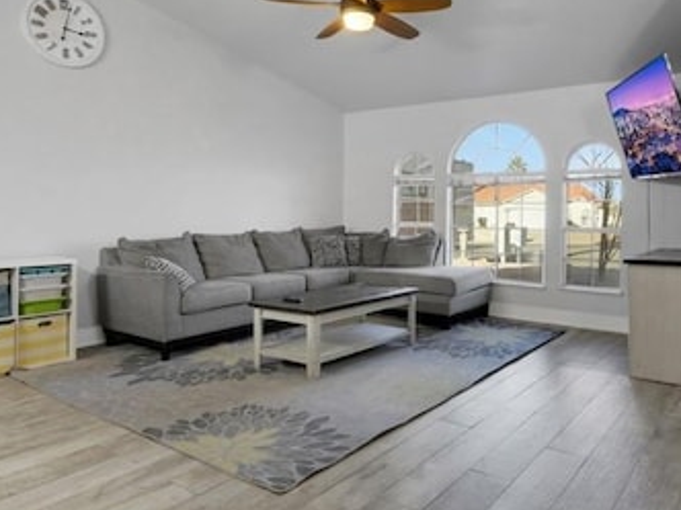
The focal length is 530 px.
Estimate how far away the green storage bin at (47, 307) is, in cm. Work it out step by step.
Endpoints: (19, 310), (69, 303)
Physical span ≈ 38.0 cm
Span in the image = √((69 - 19)² + (310 - 303)²) = 50 px
Depth = focal length × physical span / span in the image = 530 × 38.0 / 50 = 402.8 cm
